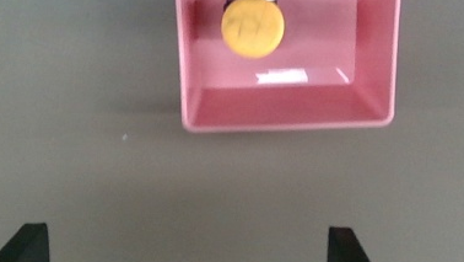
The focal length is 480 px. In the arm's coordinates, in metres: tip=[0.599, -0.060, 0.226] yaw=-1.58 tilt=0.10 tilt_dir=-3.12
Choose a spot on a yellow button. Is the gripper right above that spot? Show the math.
Yellow button: at (252, 23)
Going straight down, the gripper lands at: (206, 78)
Offset right in the image ≈ 0.031 m
Offset up in the image ≈ 0.055 m
Image right, in the arm's axes = (cos(yaw), sin(yaw)) = (cos(-1.58), sin(-1.58)) = (-0.009, -1.000)
Image up, in the arm's axes = (-sin(yaw), cos(yaw)) = (1.000, -0.009)
Move = offset right * image right + offset up * image up = 0.031 * (-0.009, -1.000) + 0.055 * (1.000, -0.009) = (0.055, -0.031) m
New position = tip + move = (0.599, -0.060) + (0.055, -0.031) = (0.654, -0.091) m
Length of the move = sqrt(0.055^2 + (-0.031)^2) = 0.063 m
Lined up (within 0.02 m)? 0.063 >= 0.02, so no
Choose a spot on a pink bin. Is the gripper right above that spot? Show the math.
Pink bin: at (328, 76)
Going straight down, the gripper lands at: (206, 78)
Offset right in the image ≈ 0.099 m
Offset up in the image ≈ 0.000 m
Image right, in the arm's axes = (cos(yaw), sin(yaw)) = (cos(-1.58), sin(-1.58)) = (-0.009, -1.000)
Image up, in the arm's axes = (-sin(yaw), cos(yaw)) = (1.000, -0.009)
Move = offset right * image right + offset up * image up = 0.099 * (-0.009, -1.000) + 0.000 * (1.000, -0.009) = (-0.001, -0.099) m
New position = tip + move = (0.599, -0.060) + (-0.001, -0.099) = (0.598, -0.159) m
Length of the move = sqrt((-0.001)^2 + (-0.099)^2) = 0.099 m
Lined up (within 0.02 m)? 0.099 >= 0.02, so no
